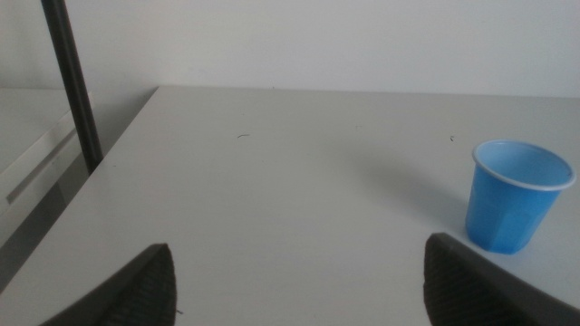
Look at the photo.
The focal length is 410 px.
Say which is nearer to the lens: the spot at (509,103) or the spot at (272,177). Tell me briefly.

The spot at (272,177) is nearer.

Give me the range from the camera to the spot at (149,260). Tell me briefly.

The depth is 10.3 cm.

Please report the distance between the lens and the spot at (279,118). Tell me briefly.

56.7 cm, roughly.

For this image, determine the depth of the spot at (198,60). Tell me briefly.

Looks like 62.6 cm.

